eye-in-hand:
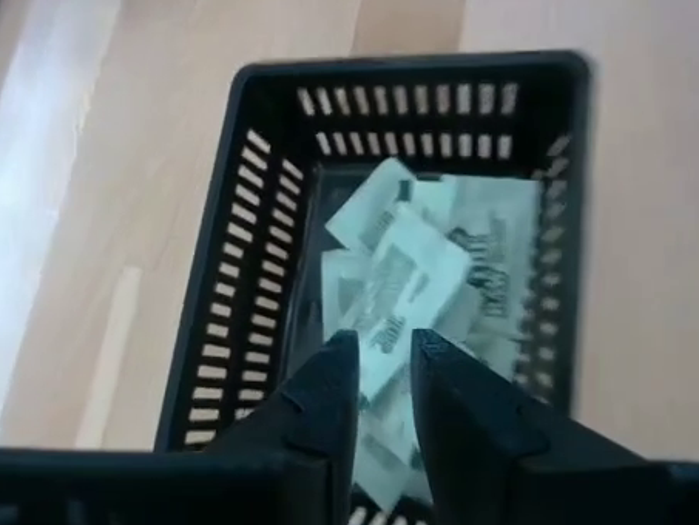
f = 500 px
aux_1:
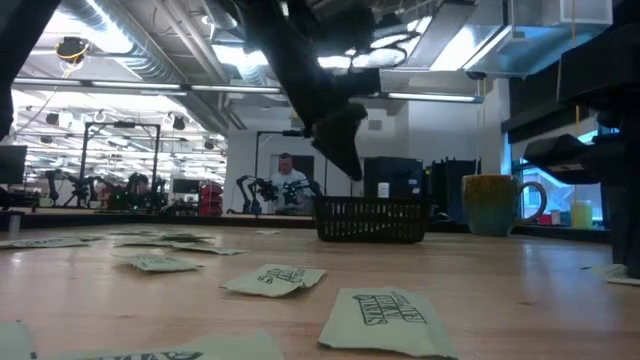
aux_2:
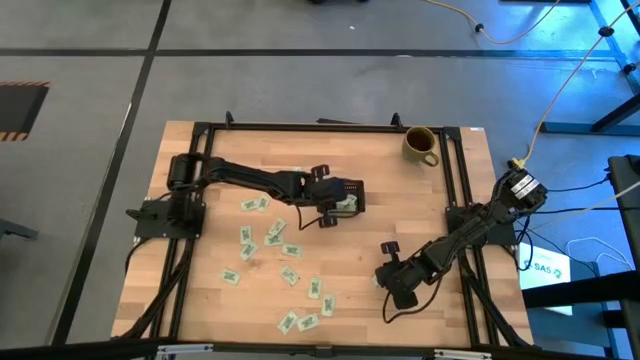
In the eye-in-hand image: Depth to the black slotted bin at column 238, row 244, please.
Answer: around 0.173 meters
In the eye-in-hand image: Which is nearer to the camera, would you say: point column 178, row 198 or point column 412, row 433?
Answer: point column 412, row 433
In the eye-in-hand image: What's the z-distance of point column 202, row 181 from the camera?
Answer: around 0.233 meters
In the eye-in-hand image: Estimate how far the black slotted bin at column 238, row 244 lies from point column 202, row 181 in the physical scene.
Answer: around 0.075 meters
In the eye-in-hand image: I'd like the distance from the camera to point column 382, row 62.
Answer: around 0.163 meters
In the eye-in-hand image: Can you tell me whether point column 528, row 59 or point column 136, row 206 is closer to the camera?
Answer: point column 528, row 59
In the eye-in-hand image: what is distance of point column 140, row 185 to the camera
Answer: around 0.241 meters
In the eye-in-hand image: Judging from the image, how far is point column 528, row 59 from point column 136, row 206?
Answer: around 0.183 meters
